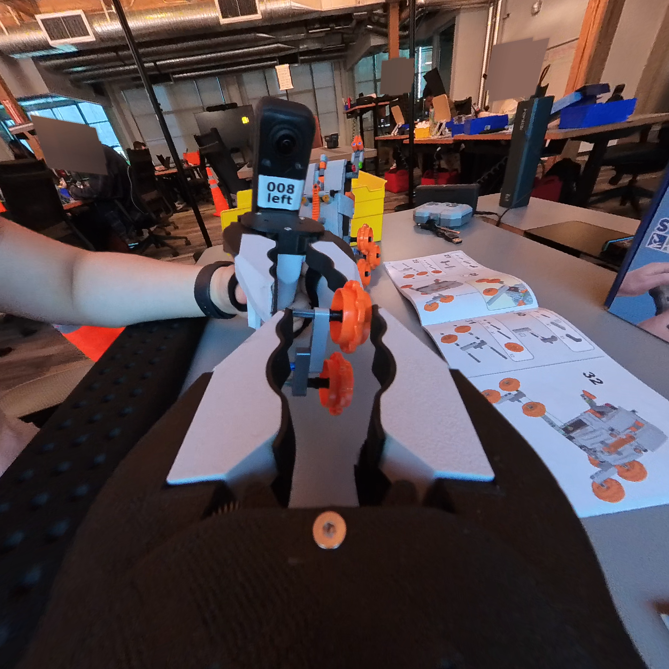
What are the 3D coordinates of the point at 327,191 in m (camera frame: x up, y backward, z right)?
(0.178, -0.349, -0.008)

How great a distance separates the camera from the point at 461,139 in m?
2.47

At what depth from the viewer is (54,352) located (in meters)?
1.81

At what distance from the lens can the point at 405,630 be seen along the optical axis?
40mm

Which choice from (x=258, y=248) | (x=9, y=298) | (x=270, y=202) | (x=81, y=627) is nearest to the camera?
(x=81, y=627)

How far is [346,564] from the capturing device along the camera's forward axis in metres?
0.05

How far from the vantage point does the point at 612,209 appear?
2.40 metres

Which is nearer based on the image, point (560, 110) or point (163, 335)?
point (163, 335)

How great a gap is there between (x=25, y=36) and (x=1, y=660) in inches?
299.73

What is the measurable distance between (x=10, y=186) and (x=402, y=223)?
2.32 metres

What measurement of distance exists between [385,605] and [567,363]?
25.9 cm

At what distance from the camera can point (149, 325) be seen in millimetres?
343

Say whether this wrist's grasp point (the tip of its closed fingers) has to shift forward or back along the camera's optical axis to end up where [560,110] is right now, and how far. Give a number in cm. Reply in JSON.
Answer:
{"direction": "forward", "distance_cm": 160.0}

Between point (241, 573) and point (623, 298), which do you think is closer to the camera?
point (241, 573)

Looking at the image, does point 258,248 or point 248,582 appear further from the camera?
point 258,248

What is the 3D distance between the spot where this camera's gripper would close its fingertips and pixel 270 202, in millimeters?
158

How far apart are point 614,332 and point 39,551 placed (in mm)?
436

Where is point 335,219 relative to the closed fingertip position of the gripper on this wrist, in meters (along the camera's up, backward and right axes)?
(0.134, -0.204, 0.002)

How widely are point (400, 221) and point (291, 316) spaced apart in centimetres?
57.2

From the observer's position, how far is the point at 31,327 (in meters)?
2.17

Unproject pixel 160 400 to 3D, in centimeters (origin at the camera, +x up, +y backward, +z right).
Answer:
(-5.6, -23.9, -14.8)

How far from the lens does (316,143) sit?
2.44 m

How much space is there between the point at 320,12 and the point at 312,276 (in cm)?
688.3

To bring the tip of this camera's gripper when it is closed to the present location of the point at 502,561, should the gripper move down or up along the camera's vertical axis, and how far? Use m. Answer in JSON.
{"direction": "down", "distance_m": 0.051}

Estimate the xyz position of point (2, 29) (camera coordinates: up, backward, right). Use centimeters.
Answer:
(451.5, -415.0, -491.2)

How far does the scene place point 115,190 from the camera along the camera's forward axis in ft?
8.81

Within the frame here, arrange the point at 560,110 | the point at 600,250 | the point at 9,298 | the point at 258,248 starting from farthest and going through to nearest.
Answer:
the point at 560,110, the point at 600,250, the point at 9,298, the point at 258,248
